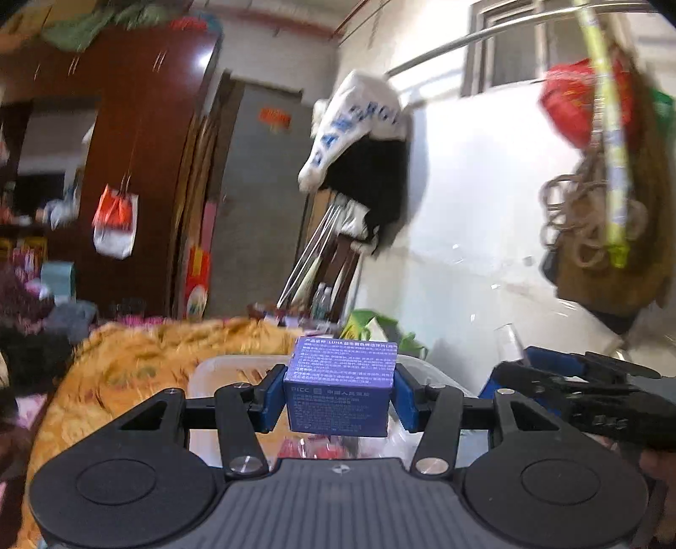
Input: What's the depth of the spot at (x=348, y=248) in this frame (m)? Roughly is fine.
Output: Depth: 1.70 m.
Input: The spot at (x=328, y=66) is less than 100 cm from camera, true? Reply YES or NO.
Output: NO
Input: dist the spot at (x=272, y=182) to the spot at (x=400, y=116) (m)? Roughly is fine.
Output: 1.46 m
